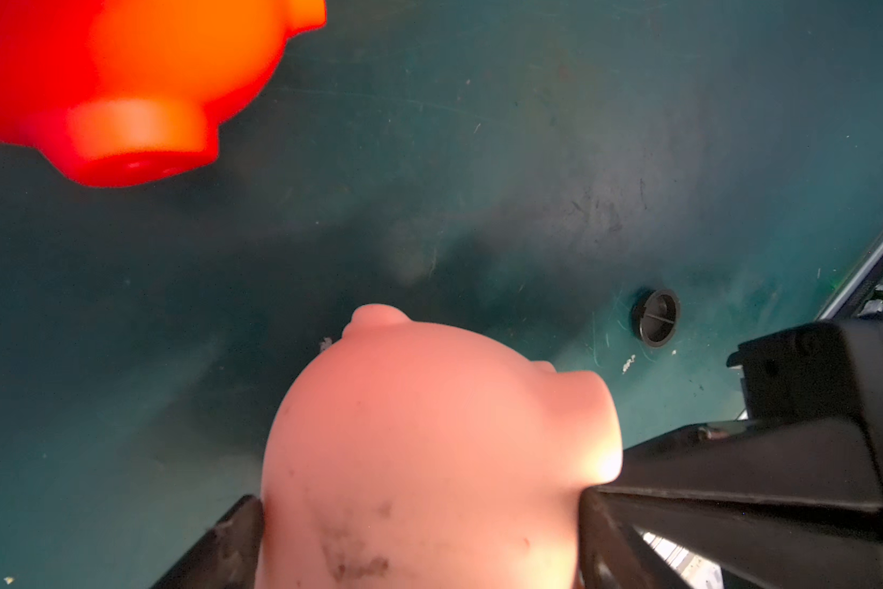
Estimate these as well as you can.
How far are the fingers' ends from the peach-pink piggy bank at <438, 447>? 0.9 inches
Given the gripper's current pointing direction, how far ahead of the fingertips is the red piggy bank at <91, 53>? 0.2 inches
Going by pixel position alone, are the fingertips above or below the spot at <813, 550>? above
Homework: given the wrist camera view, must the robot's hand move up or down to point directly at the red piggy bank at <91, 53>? up
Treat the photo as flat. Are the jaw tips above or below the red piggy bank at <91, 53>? below
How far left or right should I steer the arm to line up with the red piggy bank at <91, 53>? left 2.1 inches
